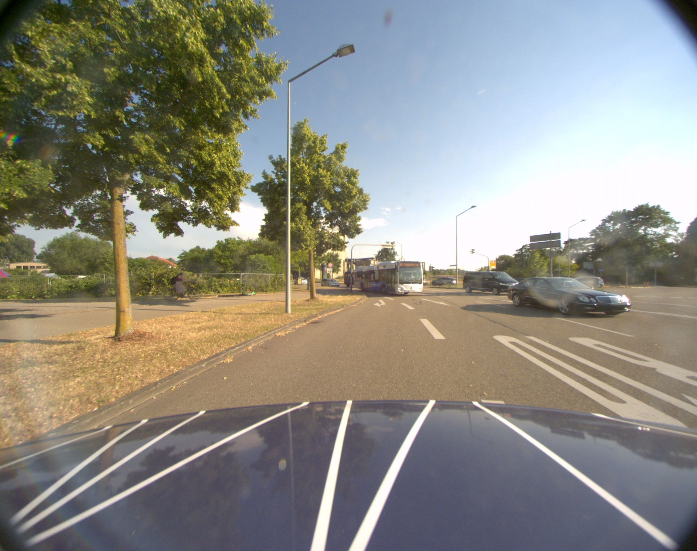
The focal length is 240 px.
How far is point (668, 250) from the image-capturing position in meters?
53.1

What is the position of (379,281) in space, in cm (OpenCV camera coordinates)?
(289, 34, 2362)

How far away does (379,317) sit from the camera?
1018 centimetres

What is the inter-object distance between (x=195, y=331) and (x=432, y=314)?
8.82 m

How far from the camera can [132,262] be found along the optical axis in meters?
69.4

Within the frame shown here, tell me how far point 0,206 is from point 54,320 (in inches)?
313

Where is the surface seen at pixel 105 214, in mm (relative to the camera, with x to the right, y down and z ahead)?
(-5114, -1327, 5126)

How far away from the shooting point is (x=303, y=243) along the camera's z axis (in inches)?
449

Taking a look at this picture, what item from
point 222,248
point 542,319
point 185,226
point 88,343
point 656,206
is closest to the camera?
point 88,343

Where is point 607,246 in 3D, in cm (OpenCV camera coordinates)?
(7142, -870, 6795)

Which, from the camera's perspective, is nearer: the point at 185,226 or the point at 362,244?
the point at 185,226

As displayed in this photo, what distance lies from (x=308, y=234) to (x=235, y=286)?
50.5 ft

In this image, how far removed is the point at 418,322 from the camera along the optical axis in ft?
29.5

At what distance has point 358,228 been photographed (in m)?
17.5

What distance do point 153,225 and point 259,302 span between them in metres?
8.44

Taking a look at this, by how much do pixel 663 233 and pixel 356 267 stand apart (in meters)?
86.8

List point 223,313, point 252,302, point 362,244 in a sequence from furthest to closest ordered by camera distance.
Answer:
point 362,244 → point 252,302 → point 223,313

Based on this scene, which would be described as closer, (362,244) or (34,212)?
(34,212)

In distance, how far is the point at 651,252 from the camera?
2400 inches

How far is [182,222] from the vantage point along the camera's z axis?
717 cm

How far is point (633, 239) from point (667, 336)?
279ft

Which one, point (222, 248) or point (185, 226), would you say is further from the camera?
point (222, 248)

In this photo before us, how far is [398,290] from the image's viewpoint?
20712mm
